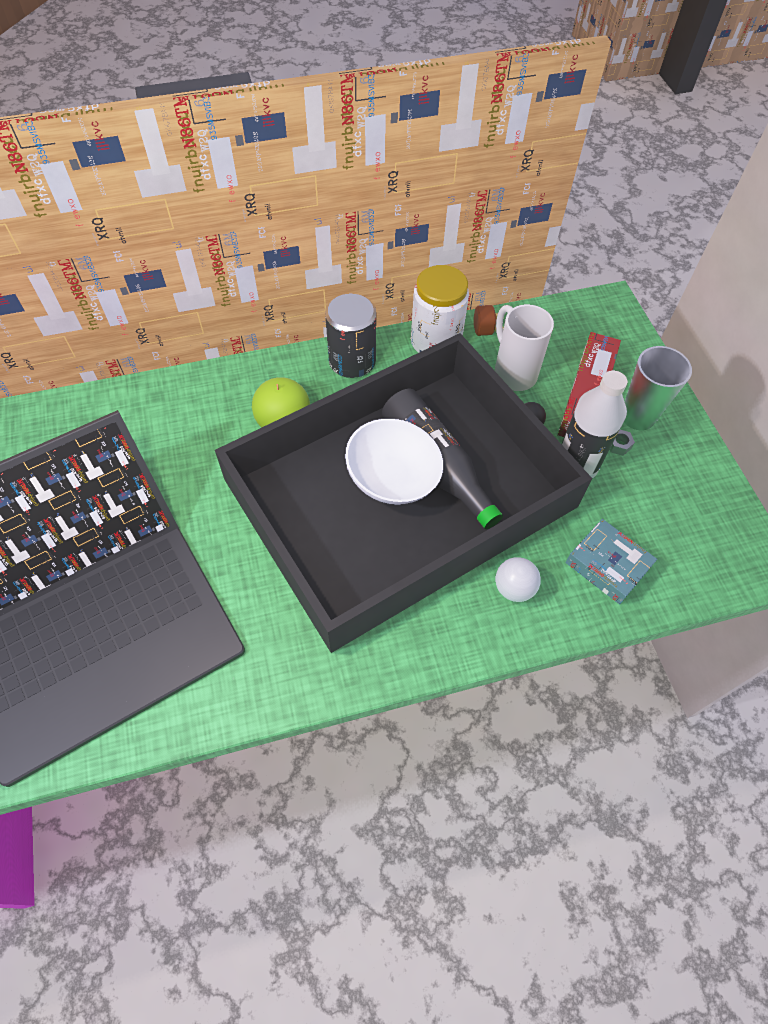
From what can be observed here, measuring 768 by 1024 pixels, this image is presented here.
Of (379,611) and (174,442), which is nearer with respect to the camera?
(379,611)

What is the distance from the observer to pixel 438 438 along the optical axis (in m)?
0.98

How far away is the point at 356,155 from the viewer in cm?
118.7

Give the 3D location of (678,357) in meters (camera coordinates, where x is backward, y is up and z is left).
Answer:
(-1.001, 0.216, -0.411)

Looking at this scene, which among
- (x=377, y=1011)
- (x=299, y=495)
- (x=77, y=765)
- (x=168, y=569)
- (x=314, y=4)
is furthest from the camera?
(x=314, y=4)

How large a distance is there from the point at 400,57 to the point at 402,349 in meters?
2.48

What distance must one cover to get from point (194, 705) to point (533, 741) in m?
0.99

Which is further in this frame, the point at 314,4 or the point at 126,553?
the point at 314,4

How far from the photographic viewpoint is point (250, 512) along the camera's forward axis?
93.1 centimetres

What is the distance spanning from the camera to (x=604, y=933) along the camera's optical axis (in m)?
1.44

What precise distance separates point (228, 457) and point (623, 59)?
2.84 m

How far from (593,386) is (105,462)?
687mm

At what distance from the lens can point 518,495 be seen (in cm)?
100.8

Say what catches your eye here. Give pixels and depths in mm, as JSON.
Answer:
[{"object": "charger", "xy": [485, 320], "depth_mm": 1125}, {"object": "nut", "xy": [626, 440], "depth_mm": 1052}]

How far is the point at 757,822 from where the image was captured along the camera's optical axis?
1.55m

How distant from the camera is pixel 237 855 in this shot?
150.0 centimetres

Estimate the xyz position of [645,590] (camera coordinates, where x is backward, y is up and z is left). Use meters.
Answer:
(-0.942, -0.103, -0.344)

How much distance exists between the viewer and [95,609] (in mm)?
904
